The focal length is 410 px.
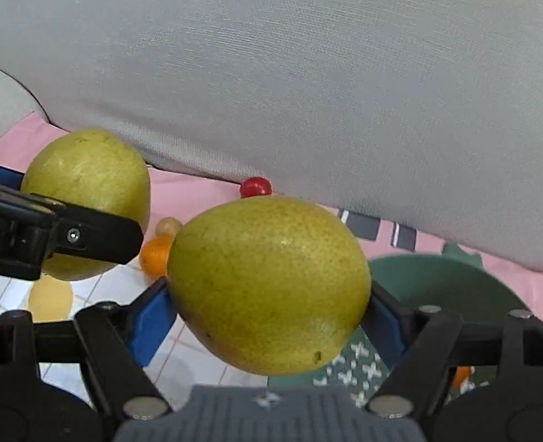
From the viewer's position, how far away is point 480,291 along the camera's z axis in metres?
0.268

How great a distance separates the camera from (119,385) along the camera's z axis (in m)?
0.064

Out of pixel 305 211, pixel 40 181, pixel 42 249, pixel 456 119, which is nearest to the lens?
pixel 42 249

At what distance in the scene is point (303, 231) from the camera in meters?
0.113

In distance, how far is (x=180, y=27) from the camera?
389 millimetres

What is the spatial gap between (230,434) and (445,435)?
0.030 m

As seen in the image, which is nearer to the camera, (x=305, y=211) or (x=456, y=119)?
(x=305, y=211)

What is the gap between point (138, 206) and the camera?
6.28 inches

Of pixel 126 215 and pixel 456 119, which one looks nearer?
pixel 126 215

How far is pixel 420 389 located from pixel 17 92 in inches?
25.52

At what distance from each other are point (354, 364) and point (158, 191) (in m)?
0.261

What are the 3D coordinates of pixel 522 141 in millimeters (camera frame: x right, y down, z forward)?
(228, -69, 327)

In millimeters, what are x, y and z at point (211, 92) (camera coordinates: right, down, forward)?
(-62, -131, 411)

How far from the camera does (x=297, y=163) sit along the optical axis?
41.7 cm

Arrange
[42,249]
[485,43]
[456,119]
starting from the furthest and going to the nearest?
[456,119]
[485,43]
[42,249]

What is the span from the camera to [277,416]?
0.181 ft

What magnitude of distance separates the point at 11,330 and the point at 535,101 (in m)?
0.394

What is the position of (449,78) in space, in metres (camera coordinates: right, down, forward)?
(0.156, -0.122, 0.328)

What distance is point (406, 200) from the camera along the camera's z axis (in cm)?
39.5

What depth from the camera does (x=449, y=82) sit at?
329 mm

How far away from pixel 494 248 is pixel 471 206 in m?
0.056

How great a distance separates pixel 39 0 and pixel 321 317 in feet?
1.816

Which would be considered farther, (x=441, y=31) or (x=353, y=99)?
(x=353, y=99)
